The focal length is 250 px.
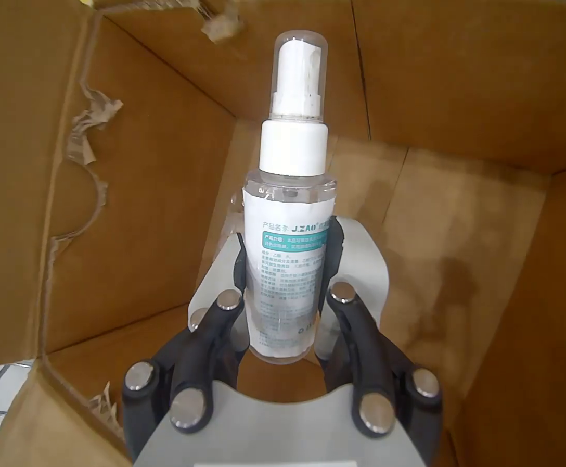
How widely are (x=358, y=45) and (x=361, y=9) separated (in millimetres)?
21

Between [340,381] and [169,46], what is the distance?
0.703 ft

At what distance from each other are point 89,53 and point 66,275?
14.5 cm

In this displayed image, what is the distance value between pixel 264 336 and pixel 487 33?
0.489ft

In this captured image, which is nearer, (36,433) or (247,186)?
(247,186)

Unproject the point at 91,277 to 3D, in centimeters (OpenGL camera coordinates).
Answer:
(-14.5, -3.3, -18.5)

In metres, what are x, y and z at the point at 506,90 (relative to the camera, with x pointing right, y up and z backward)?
(0.103, 0.066, -0.106)

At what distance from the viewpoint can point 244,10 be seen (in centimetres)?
11.3

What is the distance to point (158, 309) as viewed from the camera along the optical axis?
246mm

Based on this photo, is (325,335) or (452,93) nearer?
(325,335)

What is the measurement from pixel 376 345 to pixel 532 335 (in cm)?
14.7

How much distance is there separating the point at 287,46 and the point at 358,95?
0.09m

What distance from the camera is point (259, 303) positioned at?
10.8 centimetres

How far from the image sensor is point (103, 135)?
0.17 metres

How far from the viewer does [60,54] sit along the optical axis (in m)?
0.14

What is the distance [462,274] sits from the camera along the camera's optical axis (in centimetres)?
18.8

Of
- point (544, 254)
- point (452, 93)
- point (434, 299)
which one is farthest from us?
point (434, 299)

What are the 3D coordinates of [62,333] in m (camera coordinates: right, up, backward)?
(-0.160, -0.072, -0.173)

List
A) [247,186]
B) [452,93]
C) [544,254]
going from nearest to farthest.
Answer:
1. [247,186]
2. [452,93]
3. [544,254]

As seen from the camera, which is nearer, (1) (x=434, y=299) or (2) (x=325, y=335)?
(2) (x=325, y=335)

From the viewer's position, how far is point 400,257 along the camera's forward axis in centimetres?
20.8

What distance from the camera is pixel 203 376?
0.207 ft

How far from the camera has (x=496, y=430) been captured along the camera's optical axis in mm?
139
